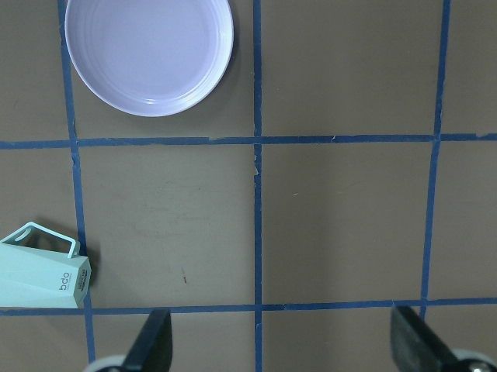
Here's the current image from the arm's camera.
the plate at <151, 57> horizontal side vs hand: left
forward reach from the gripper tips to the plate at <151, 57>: 31.8 cm
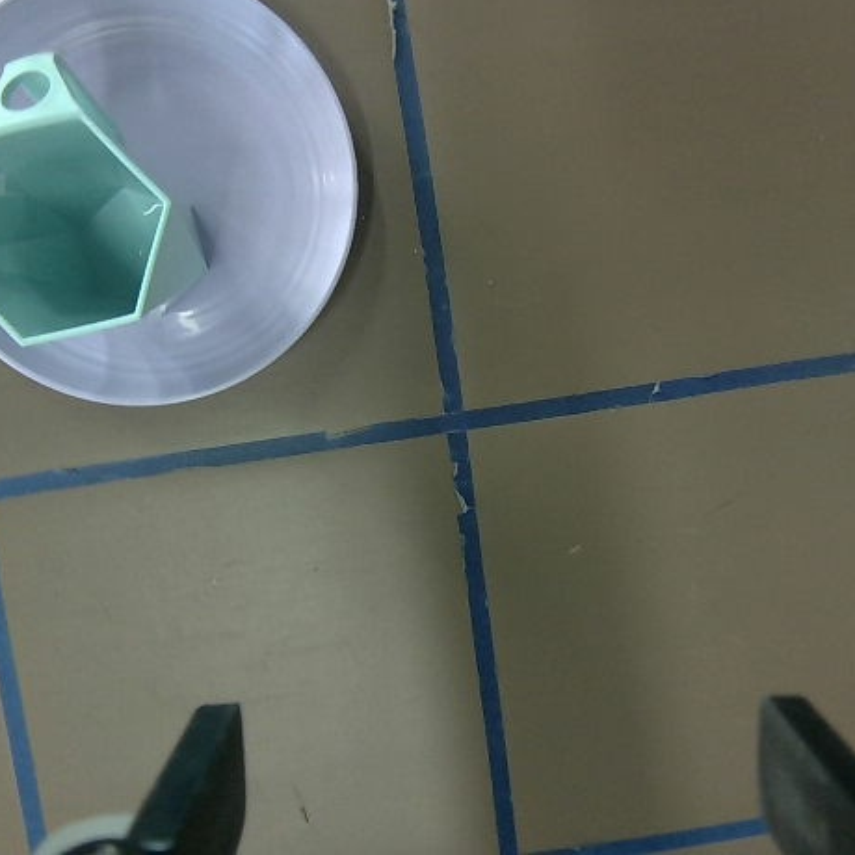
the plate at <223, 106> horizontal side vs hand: left
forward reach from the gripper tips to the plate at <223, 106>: 28.1 cm
